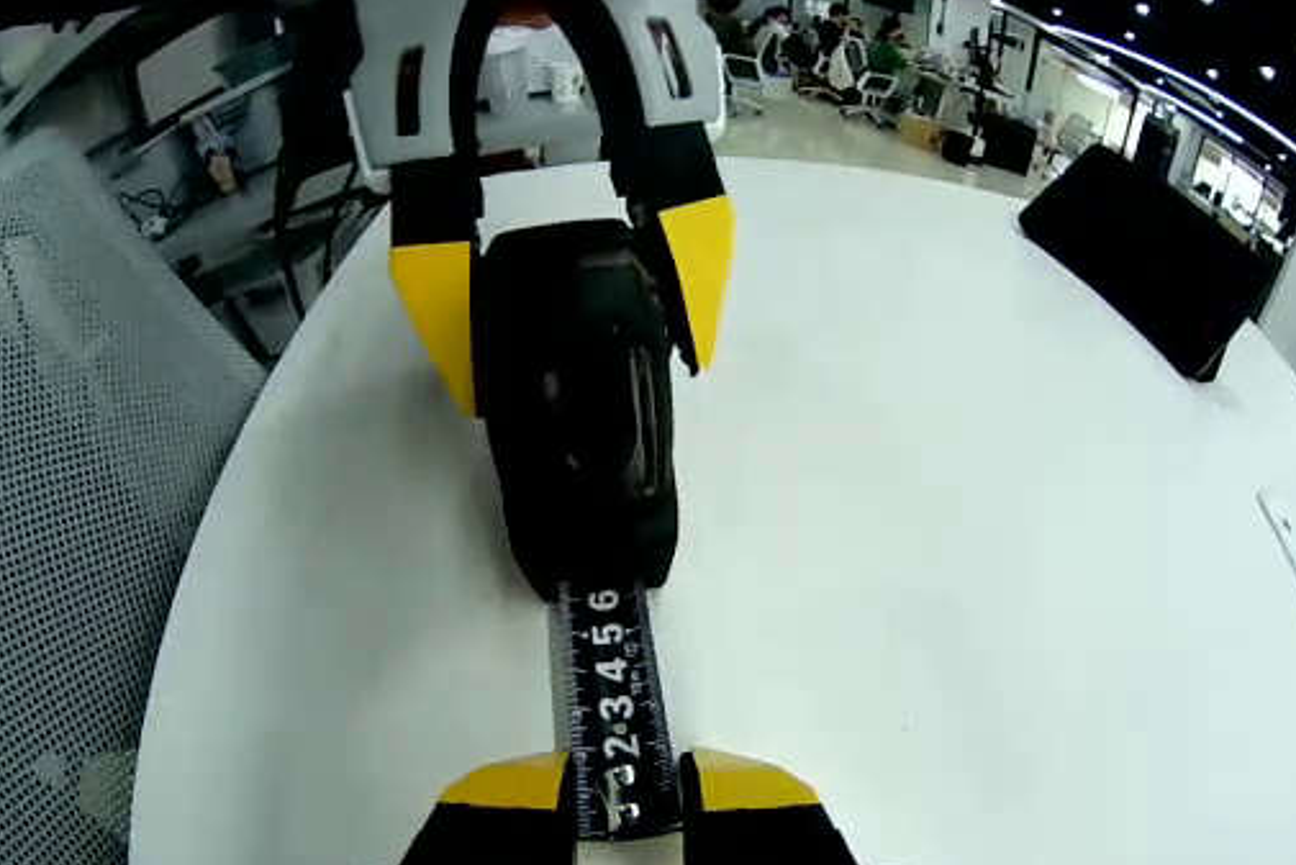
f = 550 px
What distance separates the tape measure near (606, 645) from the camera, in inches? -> 5.2 in
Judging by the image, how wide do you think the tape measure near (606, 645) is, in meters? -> 0.022 m
